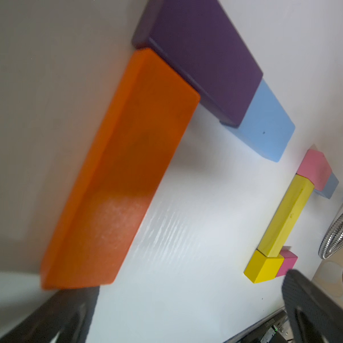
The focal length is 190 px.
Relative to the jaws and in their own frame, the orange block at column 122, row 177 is 0.03 meters to the left, 0.05 meters up and 0.00 meters forward.
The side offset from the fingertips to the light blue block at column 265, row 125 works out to 0.04 meters to the right.
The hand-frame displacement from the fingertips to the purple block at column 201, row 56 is 0.00 meters to the right, 0.09 meters up and 0.02 meters forward.
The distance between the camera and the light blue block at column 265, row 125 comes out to 0.12 meters.
